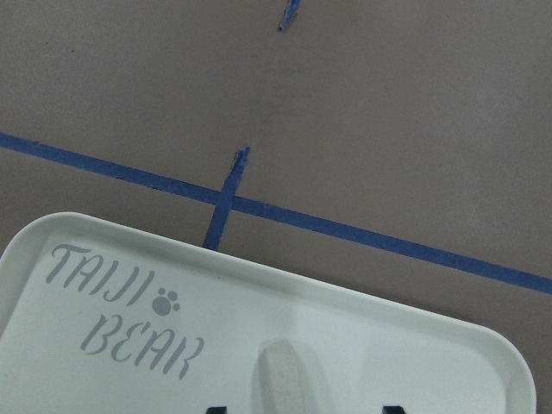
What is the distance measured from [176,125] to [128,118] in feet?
0.109

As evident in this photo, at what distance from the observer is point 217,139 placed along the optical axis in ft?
0.901

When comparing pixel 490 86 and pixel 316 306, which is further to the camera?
pixel 490 86

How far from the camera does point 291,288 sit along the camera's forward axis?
23.9cm

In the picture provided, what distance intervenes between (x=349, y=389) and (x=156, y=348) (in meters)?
0.110

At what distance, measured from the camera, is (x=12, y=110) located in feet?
0.902

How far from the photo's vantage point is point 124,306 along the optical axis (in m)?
0.232

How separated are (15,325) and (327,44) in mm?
279

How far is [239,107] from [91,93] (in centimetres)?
10.4

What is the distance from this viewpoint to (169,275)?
23.9cm

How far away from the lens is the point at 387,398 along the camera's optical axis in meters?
0.221

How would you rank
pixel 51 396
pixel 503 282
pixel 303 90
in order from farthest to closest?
pixel 303 90
pixel 503 282
pixel 51 396

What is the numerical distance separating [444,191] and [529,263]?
0.068 metres

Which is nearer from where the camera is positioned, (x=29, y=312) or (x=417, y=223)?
(x=29, y=312)

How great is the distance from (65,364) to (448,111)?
0.296 meters

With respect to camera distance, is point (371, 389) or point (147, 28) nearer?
point (371, 389)

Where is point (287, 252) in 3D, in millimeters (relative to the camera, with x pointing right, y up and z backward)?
(7, -27, -250)

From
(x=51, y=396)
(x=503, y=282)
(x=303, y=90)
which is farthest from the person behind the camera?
(x=303, y=90)

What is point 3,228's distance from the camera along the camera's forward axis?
247mm

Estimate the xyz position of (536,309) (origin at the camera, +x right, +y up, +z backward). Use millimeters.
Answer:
(159, -61, -244)

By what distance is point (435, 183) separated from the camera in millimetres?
270

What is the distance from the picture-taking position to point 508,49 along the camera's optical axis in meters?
0.313

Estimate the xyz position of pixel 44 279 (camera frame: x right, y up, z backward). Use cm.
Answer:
(-13.6, -4.1, -23.5)
